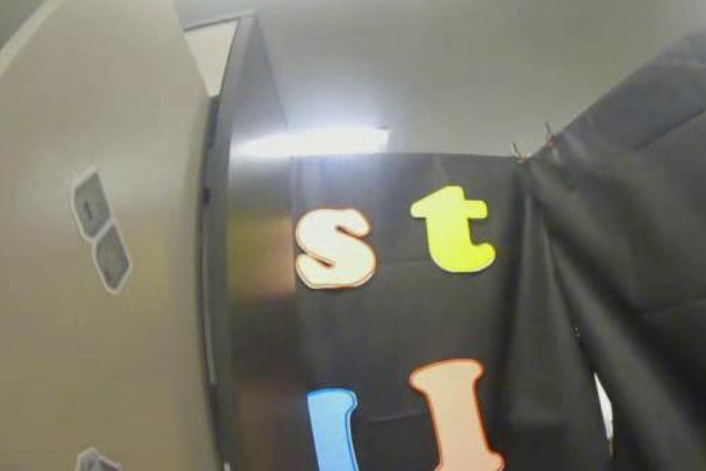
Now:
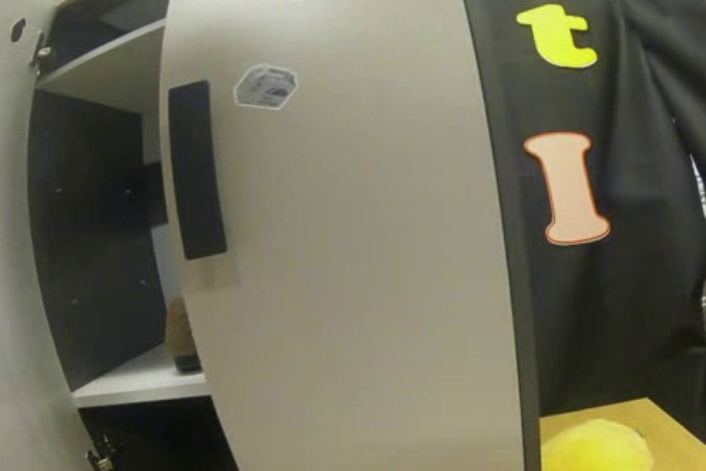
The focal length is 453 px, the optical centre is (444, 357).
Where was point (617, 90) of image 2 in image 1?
[517, 293]
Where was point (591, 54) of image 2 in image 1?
[489, 251]
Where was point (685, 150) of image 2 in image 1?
[587, 363]
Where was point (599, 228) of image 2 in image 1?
[492, 465]
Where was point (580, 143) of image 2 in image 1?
[470, 369]
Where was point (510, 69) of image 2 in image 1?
[396, 282]
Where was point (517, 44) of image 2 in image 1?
[408, 248]
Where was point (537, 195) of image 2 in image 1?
[424, 436]
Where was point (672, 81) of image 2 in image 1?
[574, 279]
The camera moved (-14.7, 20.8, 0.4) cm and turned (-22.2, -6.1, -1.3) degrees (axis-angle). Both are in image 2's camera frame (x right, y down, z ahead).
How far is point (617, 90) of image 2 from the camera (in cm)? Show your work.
Match in image 1: (517, 293)
Lens distortion: too large to triangulate
Estimated depth ~ 89.0 cm
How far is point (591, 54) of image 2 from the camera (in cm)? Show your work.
Match in image 1: (489, 251)
Lens distortion: too large to triangulate
Estimated depth ~ 86.8 cm
